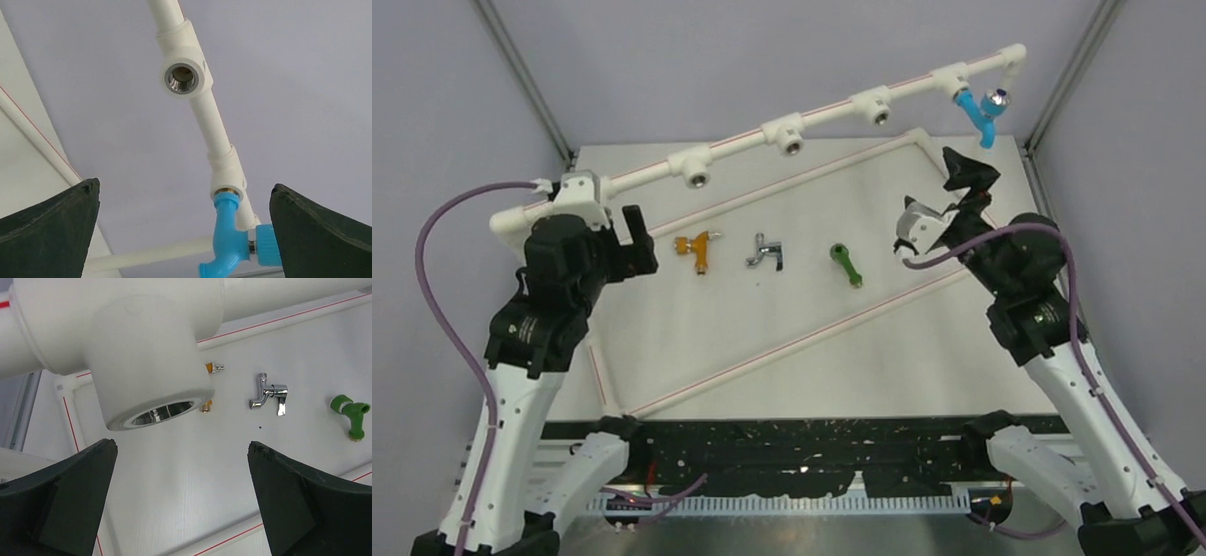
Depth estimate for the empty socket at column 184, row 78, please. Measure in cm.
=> 24.8 cm.
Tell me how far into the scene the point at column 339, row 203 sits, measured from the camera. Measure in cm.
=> 59.6 cm.
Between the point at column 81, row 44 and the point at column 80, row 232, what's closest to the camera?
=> The point at column 80, row 232.
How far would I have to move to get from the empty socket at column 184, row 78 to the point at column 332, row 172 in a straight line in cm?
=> 46.2 cm.
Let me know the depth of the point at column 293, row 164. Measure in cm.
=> 59.1 cm.
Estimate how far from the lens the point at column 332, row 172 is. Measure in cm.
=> 58.2 cm.
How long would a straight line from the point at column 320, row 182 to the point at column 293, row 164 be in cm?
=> 6.8 cm.
